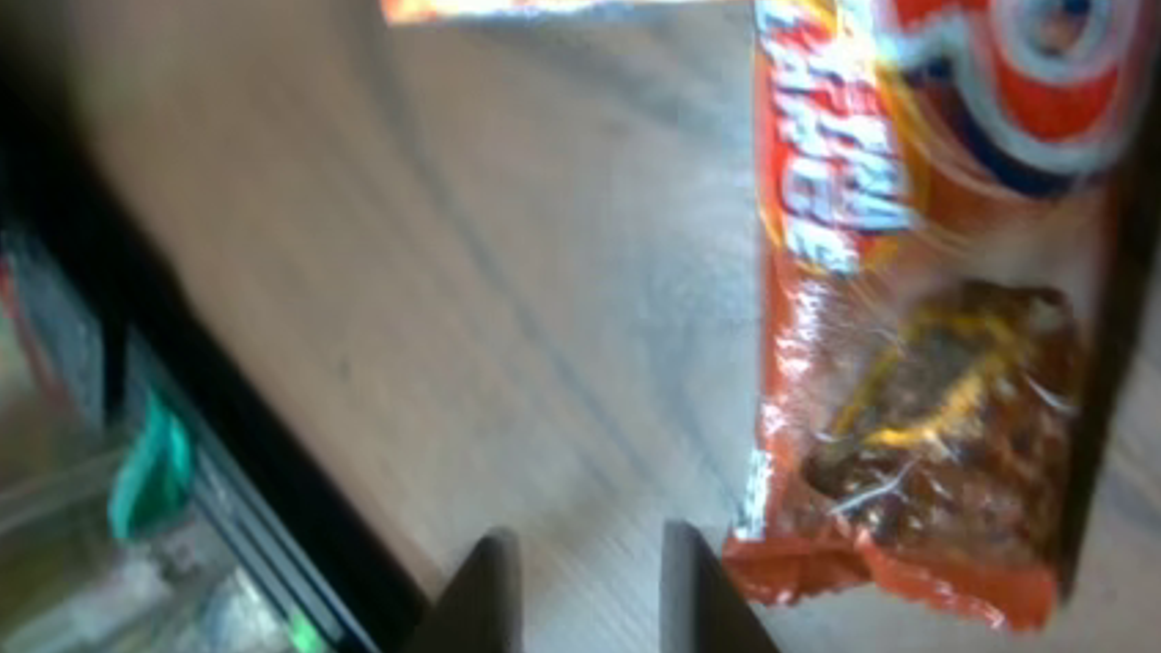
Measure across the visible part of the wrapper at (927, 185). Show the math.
Actual span ≈ 4.0 cm
Edge pixels: (759, 152), (1109, 222)
Span in pixels = √((1109 − 759)² + (222 − 152)²) = 357 px
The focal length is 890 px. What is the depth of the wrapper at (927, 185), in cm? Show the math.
Distance = focal length × actual span / span in pixels = 890 × 4.0 / 357 = 10.0 cm
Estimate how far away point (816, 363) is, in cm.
11.1
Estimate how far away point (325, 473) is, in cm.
28.5
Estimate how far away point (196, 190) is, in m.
0.265
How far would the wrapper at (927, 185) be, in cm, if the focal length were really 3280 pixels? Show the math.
Distance = focal length × actual span / span in pixels = 3280 × 4.0 / 357 = 36.8 cm
